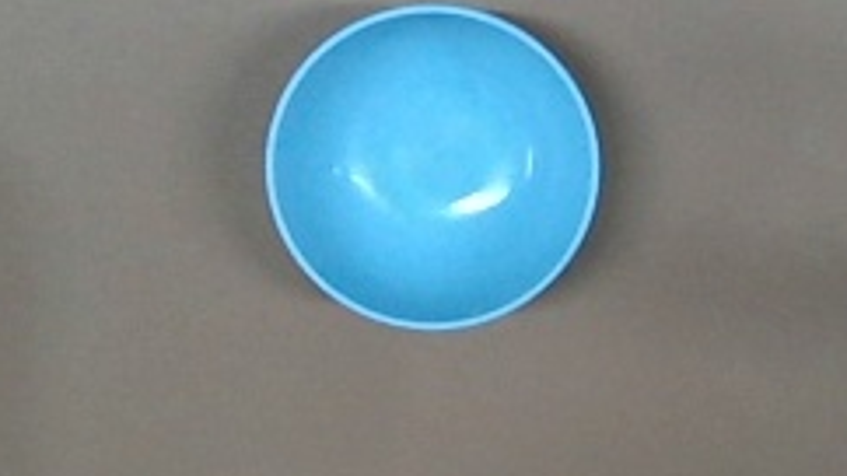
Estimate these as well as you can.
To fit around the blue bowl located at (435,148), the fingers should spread 13.7 centimeters.
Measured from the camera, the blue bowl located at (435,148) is 59.6 centimeters away.
